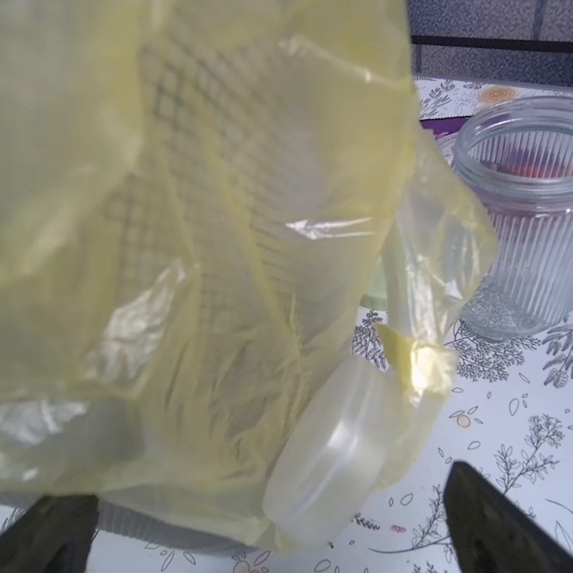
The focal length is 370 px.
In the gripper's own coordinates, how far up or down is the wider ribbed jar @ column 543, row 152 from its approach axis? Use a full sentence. The up/down move of the end effector in its own frame that lines it up with the wider ribbed jar @ column 543, row 152 is 1.8 inches up.
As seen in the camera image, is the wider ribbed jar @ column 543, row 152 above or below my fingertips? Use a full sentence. The wider ribbed jar @ column 543, row 152 appears above the fingertips in the camera image.
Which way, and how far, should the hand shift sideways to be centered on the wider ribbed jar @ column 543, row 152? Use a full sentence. The horizontal offset in the image from the tool tip to the wider ribbed jar is 6.2 inches to the right.
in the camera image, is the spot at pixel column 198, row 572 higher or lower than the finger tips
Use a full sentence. In the camera image, the spot at pixel column 198, row 572 appears lower than the finger tips.
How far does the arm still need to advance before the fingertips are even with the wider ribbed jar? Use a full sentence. Projected onto the approach axis, the distance from the fingertips to the wider ribbed jar comes to 6.1 inches.
